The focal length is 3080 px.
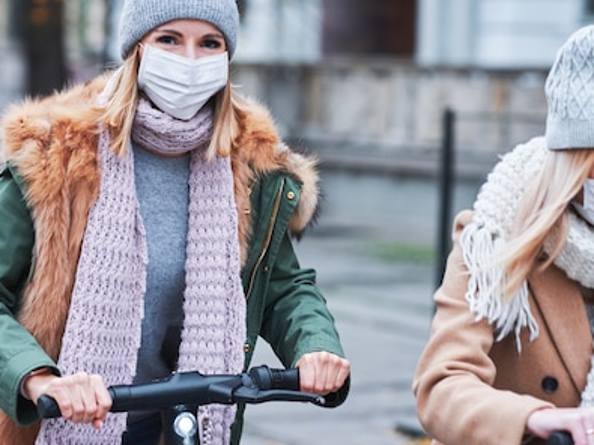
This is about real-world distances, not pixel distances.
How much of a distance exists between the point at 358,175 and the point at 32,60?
313 inches

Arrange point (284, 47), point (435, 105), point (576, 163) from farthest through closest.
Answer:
point (284, 47)
point (435, 105)
point (576, 163)

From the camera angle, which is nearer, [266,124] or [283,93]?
[266,124]

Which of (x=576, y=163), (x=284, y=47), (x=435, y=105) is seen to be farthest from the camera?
(x=284, y=47)

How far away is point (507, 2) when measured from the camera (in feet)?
139

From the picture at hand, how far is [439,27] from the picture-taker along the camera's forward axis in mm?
45760

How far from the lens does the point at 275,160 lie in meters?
6.98

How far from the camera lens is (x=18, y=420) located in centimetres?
592

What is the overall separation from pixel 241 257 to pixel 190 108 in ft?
1.24

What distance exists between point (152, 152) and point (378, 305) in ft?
60.4

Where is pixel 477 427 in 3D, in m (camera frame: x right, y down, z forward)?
(0.33, 0.37, 5.61)

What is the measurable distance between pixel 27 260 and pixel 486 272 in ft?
3.22

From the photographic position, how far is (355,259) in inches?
1254

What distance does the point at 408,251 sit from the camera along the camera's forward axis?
33686 millimetres

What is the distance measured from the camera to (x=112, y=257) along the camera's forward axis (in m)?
6.40

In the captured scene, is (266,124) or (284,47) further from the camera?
(284,47)

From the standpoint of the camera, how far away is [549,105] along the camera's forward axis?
20.0 feet

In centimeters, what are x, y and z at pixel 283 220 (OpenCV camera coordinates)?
(-3, -1, 691)

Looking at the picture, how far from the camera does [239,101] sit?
7.12 metres

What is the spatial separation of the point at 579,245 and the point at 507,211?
24cm

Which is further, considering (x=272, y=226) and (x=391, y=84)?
(x=391, y=84)

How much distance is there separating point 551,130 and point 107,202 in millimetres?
973

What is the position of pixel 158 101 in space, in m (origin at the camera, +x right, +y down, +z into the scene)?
(-0.30, -0.26, 6.57)
